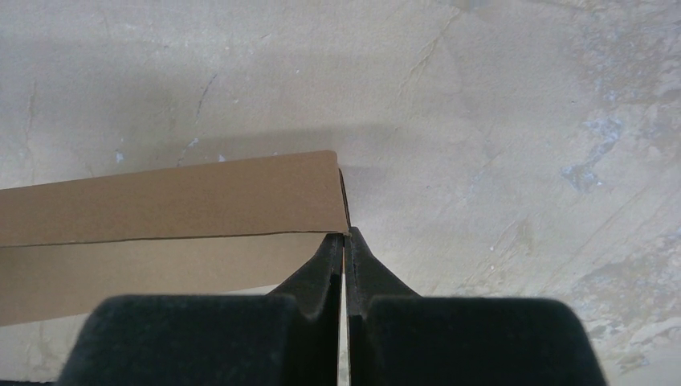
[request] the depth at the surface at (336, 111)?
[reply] Somewhere near 9.4 inches.
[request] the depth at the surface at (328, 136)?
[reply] Somewhere near 9.7 inches.
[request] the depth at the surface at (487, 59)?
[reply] Somewhere near 9.1 inches.
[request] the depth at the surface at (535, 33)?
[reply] Somewhere near 8.9 inches.
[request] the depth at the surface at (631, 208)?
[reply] Somewhere near 11.0 inches.
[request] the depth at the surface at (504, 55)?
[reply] Somewhere near 9.1 inches.
